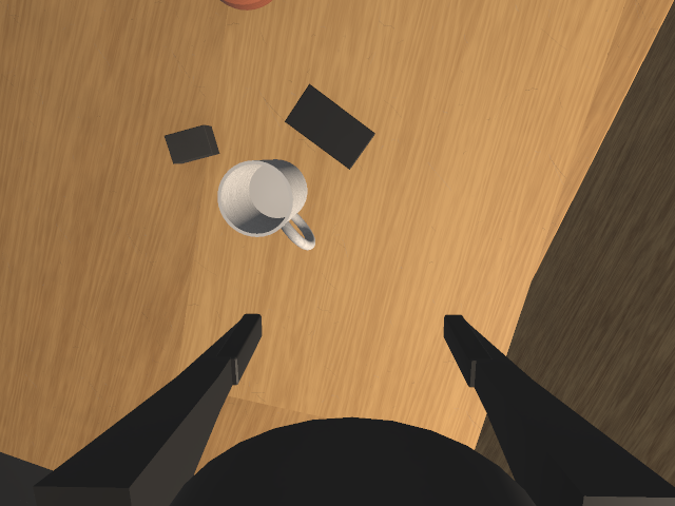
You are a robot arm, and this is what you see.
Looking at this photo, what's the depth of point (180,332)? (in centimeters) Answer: About 52.4 centimeters.
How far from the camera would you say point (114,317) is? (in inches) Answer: About 20.6 inches.
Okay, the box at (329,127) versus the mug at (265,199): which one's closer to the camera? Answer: The box.
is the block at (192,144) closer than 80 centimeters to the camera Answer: Yes.
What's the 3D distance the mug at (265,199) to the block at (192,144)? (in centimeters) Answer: About 9.4 centimeters.
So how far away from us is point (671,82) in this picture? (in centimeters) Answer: About 76.0 centimeters.
